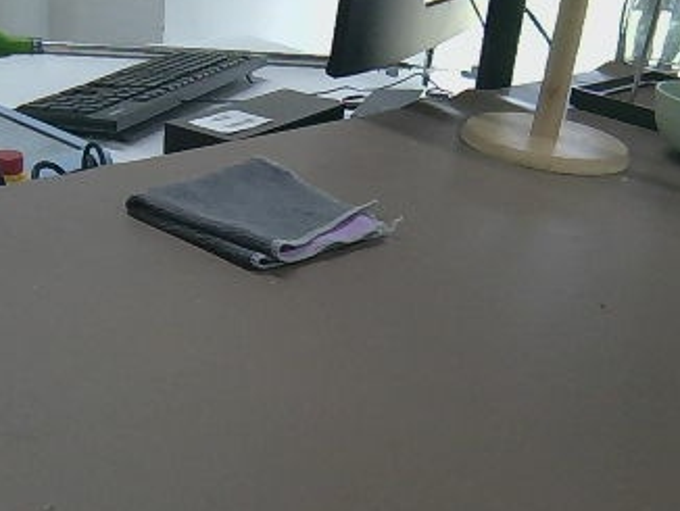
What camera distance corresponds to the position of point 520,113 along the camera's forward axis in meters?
0.952

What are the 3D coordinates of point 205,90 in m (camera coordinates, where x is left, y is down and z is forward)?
(0.171, -0.207, 1.256)

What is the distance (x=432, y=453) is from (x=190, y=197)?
0.279 m

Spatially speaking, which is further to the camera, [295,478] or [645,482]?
[645,482]

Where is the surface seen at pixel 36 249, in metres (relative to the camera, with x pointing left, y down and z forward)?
(0.171, -0.003, 0.545)

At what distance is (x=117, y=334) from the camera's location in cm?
46.3

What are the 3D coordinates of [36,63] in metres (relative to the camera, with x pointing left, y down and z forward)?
(0.423, -0.266, 1.378)

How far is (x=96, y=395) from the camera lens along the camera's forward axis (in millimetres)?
411

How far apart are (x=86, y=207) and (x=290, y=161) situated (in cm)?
19.2

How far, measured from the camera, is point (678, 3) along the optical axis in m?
1.134

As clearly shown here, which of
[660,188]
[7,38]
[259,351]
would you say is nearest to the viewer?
[259,351]

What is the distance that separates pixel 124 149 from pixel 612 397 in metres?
0.724

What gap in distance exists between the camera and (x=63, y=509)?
1.106 ft

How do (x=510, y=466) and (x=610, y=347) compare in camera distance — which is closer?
(x=510, y=466)

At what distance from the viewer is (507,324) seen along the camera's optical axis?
1.748 ft

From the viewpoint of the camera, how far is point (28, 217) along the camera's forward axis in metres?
0.586

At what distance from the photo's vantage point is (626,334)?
1.763 ft

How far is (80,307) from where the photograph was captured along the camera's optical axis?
1.595 feet

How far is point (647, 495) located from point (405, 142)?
505 mm

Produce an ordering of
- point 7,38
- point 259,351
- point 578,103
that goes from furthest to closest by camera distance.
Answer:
point 7,38 → point 578,103 → point 259,351

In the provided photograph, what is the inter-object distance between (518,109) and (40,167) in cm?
48.7

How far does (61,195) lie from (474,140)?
1.244ft
